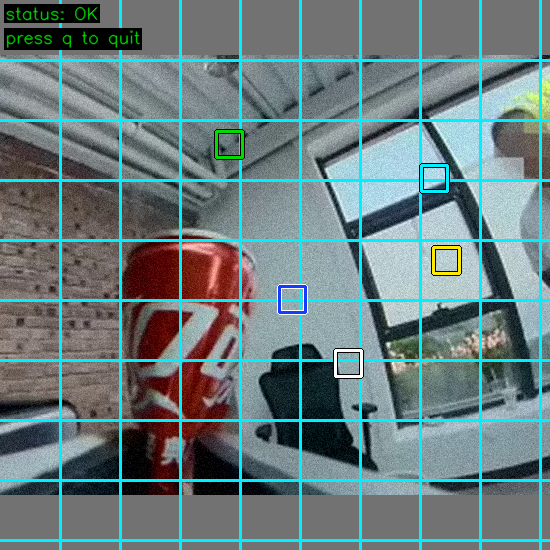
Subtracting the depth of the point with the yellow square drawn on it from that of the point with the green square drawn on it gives 0.39 meters.
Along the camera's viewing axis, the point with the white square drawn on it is 2.08 meters out.
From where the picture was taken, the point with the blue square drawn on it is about 2.29 meters away.
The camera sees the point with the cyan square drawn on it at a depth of 2.27 meters.
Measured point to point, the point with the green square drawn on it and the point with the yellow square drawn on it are 1.93 meters apart.
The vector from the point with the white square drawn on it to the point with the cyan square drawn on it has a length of 1.49 meters.
